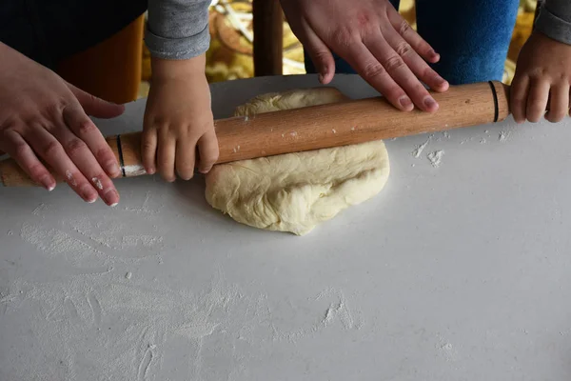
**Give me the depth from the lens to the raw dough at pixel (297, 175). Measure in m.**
Approx. 1.050 meters

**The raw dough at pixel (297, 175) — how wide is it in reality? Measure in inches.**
Approx. 8.3 inches

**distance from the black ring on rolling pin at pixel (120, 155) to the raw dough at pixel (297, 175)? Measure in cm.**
Approx. 20.2 centimeters

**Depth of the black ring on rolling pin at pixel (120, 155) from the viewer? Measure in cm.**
Approx. 103.9 centimeters

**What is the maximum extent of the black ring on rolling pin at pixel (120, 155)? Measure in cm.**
Approx. 4.7 centimeters

